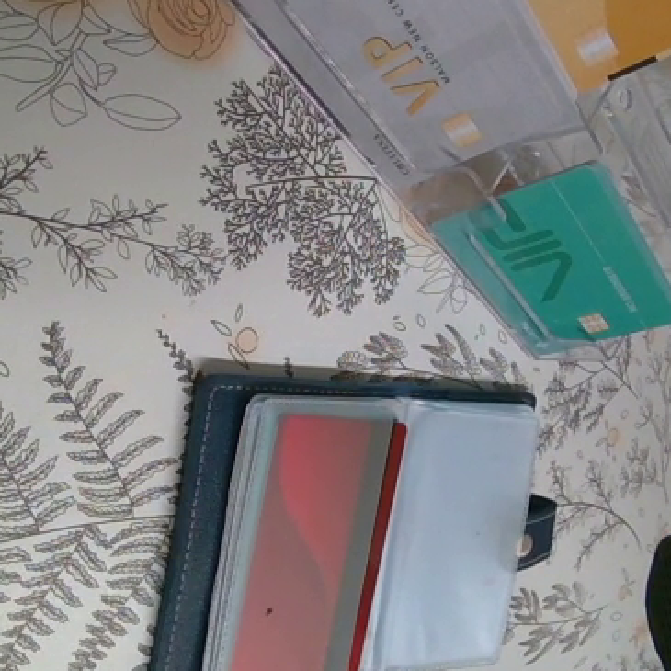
**Question:** please estimate depth for the red credit card at <306, 611>
Measure in inches.
**Answer:** 8.4

**Question:** The teal card at <563, 243>, left of the hand or right of it?
**Answer:** right

**Question:** Along the hand's up/down axis, how far is the red credit card at <306, 611> from the gripper's pointing line (inches)?
**Answer:** down 4.1

